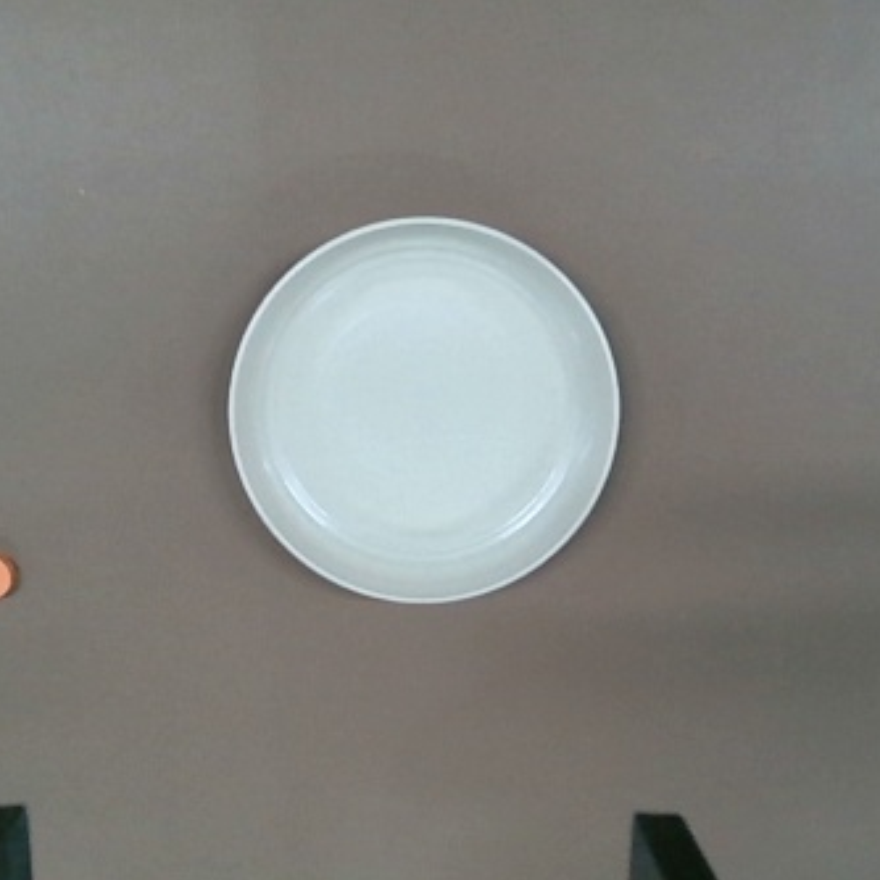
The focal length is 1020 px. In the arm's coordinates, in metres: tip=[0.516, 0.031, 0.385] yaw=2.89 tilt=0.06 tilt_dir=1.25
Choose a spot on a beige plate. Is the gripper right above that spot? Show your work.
Beige plate: at (422, 412)
Spot straight below the gripper: (382, 451)
Gap right in the image: about 0.021 m
Gap up in the image: about 0.021 m
Image right, in the arm's axes = (cos(yaw), sin(yaw)) = (cos(2.89), sin(2.89)) = (-0.969, 0.249)
Image up, in the arm's axes = (-sin(yaw), cos(yaw)) = (-0.249, -0.969)
Move = gap right * image right + gap up * image up = 0.021 * (-0.969, 0.249) + 0.021 * (-0.249, -0.969) = (-0.026, -0.015) m
Goal = tip + move = (0.516, 0.031) + (-0.026, -0.015) = (0.490, 0.016) m
Length of the move = sqrt((-0.026)^2 + (-0.015)^2) = 0.030 m
Lined up (within 0.02 m)? 0.030 >= 0.02, so no
